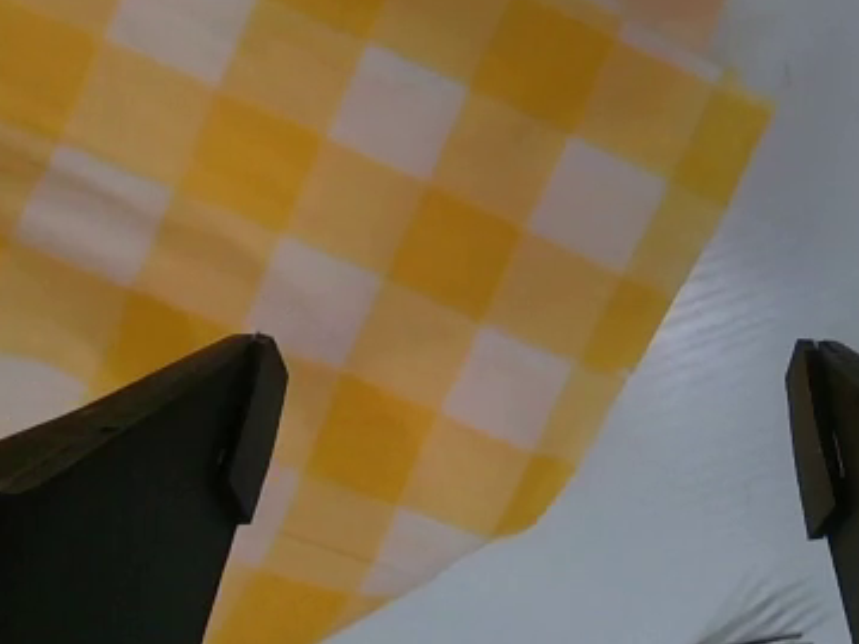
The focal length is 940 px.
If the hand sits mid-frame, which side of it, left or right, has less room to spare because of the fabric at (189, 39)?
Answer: left
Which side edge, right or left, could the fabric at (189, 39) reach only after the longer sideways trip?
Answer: right
